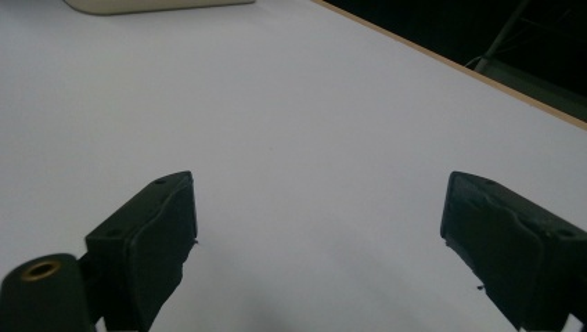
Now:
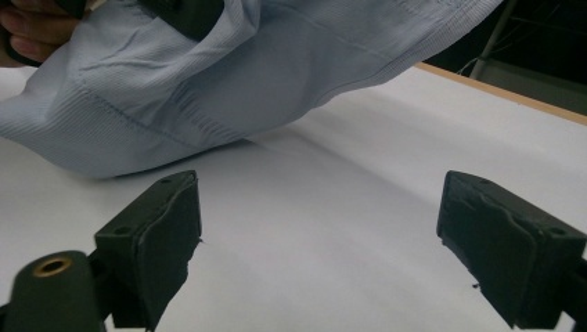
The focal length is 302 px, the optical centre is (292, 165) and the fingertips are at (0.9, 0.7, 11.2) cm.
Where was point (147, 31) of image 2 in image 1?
out of view
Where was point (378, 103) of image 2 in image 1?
[380, 93]
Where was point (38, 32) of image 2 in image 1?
out of view
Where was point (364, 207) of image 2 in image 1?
[366, 201]
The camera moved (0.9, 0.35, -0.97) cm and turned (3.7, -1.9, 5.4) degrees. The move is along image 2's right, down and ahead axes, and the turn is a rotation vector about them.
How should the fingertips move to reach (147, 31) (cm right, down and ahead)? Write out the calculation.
Match in image 1: out of view, so can't triangulate
Depth by eye ≈ 16.4 cm
Right of the camera ≈ -8.0 cm
Down from the camera ≈ -7.4 cm
Offset = (right, down, depth) - fingertips = (-8.0, -7.4, 16.4) - (0.9, 0.7, 11.2) = (-8.9, -8.1, 5.2) cm
If I closed now, would that point be between the fingertips? no
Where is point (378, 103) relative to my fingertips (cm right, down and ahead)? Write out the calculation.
Match in image 1: (380, 93)
Lens distortion: small, but the shift is too small to rely on once the turn is undone
Depth by eye ≈ 33.8 cm
Right of the camera = (x - centre x) × depth / focal length = (378 - 292) × 33.8 / 302 = 9.6 cm
Down from the camera = (y - centre y) × depth / focal length = (103 - 165) × 33.8 / 302 = -6.9 cm
Offset = (right, down, depth) - fingertips = (9.6, -6.9, 33.8) - (0.9, 0.7, 11.2) = (8.7, -7.6, 22.6) cm
If I closed now, would that point be between the fingertips? no
